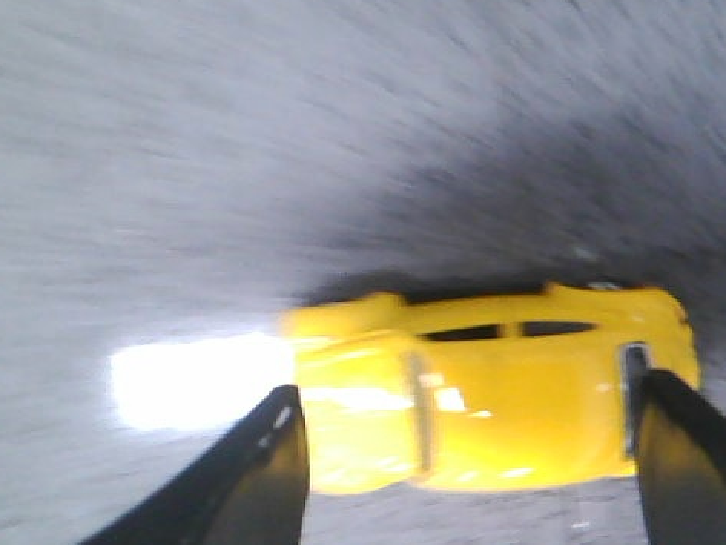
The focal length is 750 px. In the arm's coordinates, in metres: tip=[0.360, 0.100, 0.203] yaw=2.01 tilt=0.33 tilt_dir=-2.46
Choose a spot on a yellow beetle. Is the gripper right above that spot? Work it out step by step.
Yellow beetle: pixel (495, 392)
Spot straight below the gripper: (504, 364)
Offset right in the picture: about -0.002 m
Offset up in the picture: about -0.006 m
Picture right, in the arm's axes = (cos(yaw), sin(yaw)) = (cos(2.01), sin(2.01)) = (-0.425, 0.905)
Picture up, in the arm's axes = (-sin(yaw), cos(yaw)) = (-0.905, -0.425)
Move = offset right * picture right + offset up * picture up = -0.002 * (-0.425, 0.905) + (-0.006) * (-0.905, -0.425) = (0.006, 0.001) m
Target = tip + move = (0.360, 0.100) + (0.006, 0.001) = (0.366, 0.101) m
Distance to move = sqrt(0.006^2 + 0.001^2) = 0.006 m
Lined up (within 0.02 m)? 0.006 < 0.02, so yes
